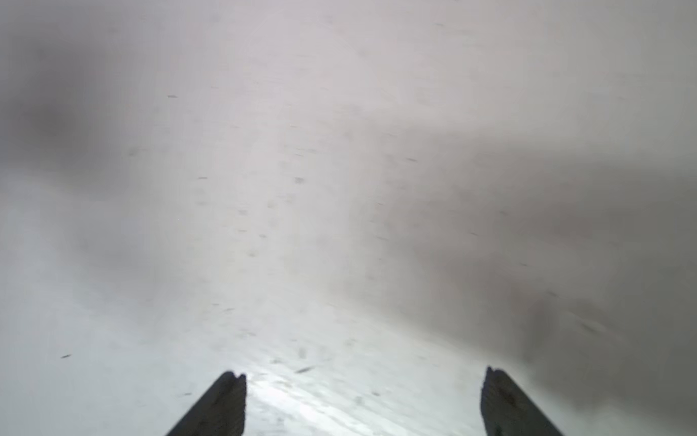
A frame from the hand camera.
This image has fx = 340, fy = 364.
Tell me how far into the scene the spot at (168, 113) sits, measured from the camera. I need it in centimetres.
24.3 cm
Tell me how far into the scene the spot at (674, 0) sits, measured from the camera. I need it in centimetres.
14.1 cm
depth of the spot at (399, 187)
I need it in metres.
0.178 m
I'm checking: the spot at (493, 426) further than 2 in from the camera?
Yes
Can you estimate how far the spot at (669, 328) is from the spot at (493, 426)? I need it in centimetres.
10.1 cm
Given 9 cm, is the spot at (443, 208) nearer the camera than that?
No
